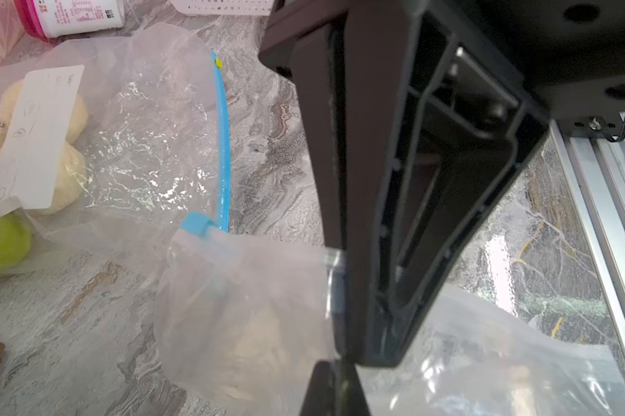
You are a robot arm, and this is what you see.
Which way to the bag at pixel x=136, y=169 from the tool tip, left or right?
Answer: left
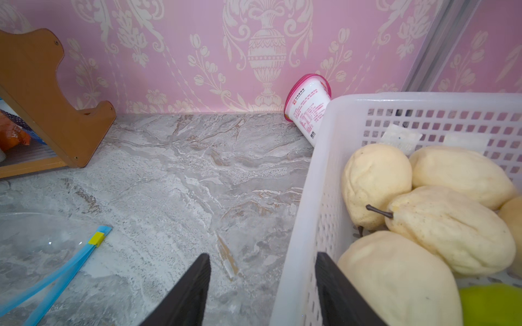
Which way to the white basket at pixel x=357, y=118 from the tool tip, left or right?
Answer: right
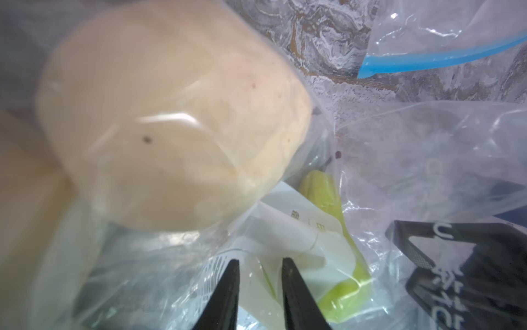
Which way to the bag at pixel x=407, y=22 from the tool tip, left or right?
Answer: right
